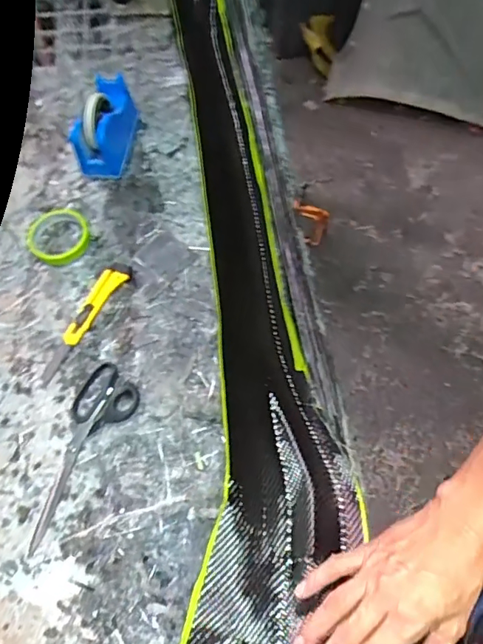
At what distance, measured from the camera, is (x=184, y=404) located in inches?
25.88

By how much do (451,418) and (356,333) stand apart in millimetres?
374

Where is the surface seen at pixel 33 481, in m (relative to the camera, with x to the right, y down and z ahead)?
(-0.264, 0.203, 0.628)

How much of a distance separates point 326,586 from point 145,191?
0.668 meters

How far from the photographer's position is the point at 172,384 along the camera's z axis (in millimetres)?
676

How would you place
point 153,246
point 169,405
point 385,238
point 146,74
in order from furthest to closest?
point 385,238 > point 146,74 > point 153,246 > point 169,405

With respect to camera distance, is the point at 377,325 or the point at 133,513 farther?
the point at 377,325

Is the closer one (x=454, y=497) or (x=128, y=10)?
(x=454, y=497)

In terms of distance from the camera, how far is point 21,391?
68.4 cm

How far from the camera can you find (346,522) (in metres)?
0.498

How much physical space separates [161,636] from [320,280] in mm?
1264

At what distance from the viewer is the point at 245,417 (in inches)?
21.11

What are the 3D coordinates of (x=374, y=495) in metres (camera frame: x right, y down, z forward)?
(0.360, 0.470, 1.344)

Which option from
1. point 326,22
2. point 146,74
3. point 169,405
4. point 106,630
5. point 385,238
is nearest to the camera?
point 106,630

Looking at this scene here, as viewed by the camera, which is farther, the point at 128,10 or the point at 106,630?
the point at 128,10

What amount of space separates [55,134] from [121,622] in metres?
0.786

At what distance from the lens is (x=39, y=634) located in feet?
1.797

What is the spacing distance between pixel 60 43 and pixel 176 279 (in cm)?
63.6

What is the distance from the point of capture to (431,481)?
1.356 m

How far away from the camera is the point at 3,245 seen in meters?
0.781

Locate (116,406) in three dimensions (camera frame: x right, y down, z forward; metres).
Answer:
(-0.167, 0.113, 0.662)

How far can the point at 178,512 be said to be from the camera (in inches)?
23.81

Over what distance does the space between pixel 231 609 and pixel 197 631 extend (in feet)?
0.114
